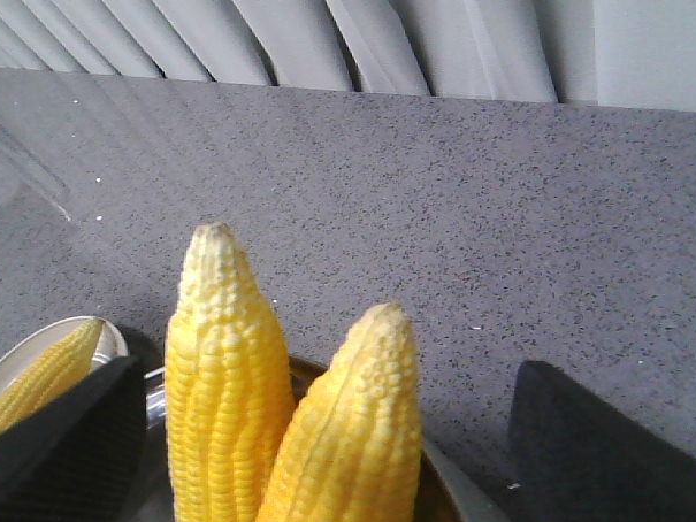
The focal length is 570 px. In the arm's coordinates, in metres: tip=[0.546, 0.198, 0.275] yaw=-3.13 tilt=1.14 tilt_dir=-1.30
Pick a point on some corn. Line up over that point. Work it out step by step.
Corn: pixel (339, 494)
Spot straight below the gripper: (445, 505)
Offset right in the picture ≈ -0.020 m
Offset up in the picture ≈ -0.003 m
Picture right, in the arm's axes = (cos(yaw), sin(yaw)) = (cos(-3.13), sin(-3.13)) = (-1.000, -0.012)
Picture up, in the arm's axes = (-sin(yaw), cos(yaw)) = (0.012, -1.000)
Move = offset right * picture right + offset up * picture up = -0.020 * (-1.000, -0.012) + (-0.003) * (0.012, -1.000) = (0.020, 0.003) m
Goal = tip + move = (0.546, 0.198) + (0.020, 0.003) = (0.566, 0.201) m
Length of the move = sqrt(0.020^2 + 0.003^2) = 0.02022 m
Lined up before the move (within 0.02 m)? 0.02022 >= 0.02, so no
